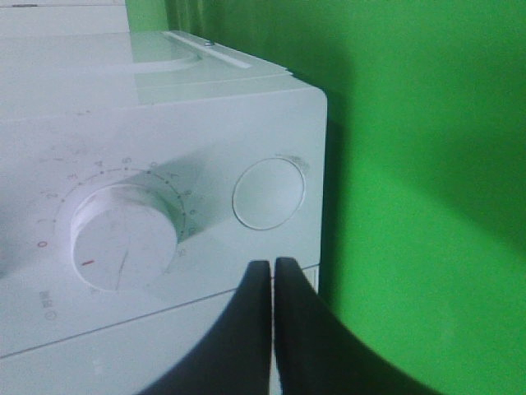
### What width must the gripper clear to close on the round button at 269,192 (m)? Leave out the unit.
0.035

### Depth of the knob at 124,239 from the viewer (m)? Leave out the unit.
0.148

### how far between the round button at 269,192 and the knob at 124,239
[m] Leave out the unit.
0.065

